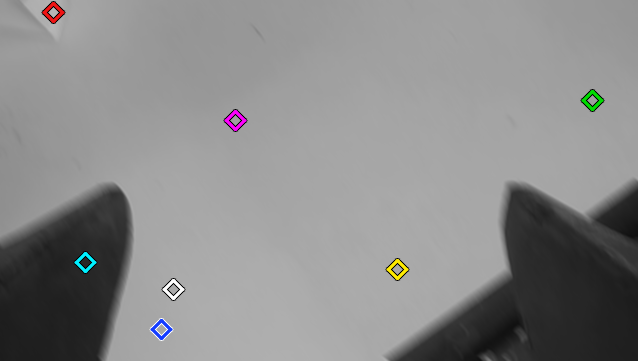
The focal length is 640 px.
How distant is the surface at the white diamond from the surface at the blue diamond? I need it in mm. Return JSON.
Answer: {"estimate_mm": 25}
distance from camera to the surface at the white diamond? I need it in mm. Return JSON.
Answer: {"estimate_mm": 420}
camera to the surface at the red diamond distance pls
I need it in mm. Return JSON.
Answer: {"estimate_mm": 423}
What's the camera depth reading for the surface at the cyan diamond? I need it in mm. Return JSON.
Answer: {"estimate_mm": 122}
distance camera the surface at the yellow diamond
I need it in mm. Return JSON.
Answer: {"estimate_mm": 441}
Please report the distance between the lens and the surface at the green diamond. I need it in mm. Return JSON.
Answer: {"estimate_mm": 480}
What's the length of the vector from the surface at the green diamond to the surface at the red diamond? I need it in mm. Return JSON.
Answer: {"estimate_mm": 395}
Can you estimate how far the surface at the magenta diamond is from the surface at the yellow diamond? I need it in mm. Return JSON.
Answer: {"estimate_mm": 151}
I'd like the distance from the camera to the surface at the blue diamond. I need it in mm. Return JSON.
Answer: {"estimate_mm": 416}
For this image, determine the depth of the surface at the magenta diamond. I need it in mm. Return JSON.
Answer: {"estimate_mm": 443}
